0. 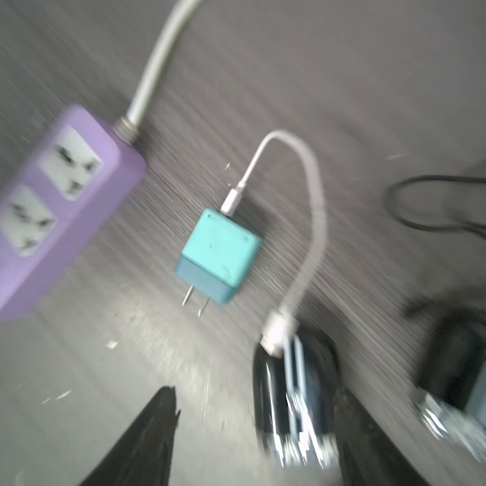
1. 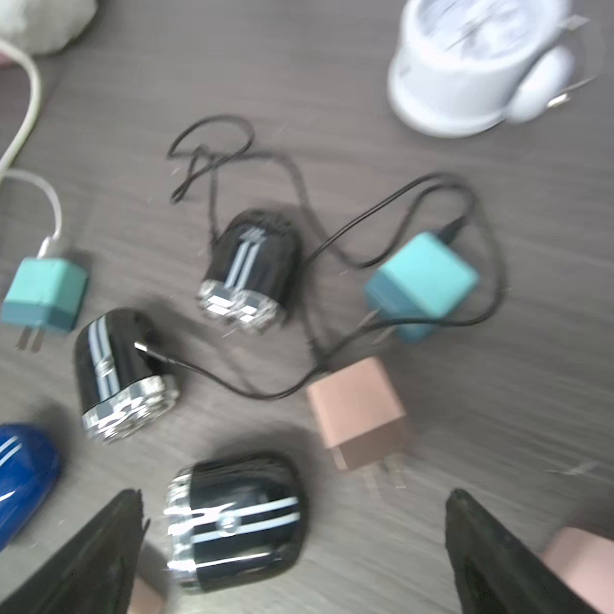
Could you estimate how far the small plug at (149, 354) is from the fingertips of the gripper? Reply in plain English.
About 14.9 cm from the small plug at (149, 354).
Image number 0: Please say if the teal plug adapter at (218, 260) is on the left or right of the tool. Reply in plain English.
Left, I think.
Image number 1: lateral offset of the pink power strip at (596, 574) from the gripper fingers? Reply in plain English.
Roughly 11.4 cm to the right.
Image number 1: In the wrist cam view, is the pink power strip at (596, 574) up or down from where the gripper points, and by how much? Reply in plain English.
About 6.0 cm down.
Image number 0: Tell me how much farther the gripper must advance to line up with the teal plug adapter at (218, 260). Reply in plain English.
Approximately 7.7 cm.
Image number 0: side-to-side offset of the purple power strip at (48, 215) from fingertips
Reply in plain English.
14.6 cm to the left, more or less.
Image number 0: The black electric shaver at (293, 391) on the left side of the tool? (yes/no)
No
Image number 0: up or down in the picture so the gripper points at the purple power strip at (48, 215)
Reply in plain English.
Go up to aim at the purple power strip at (48, 215).
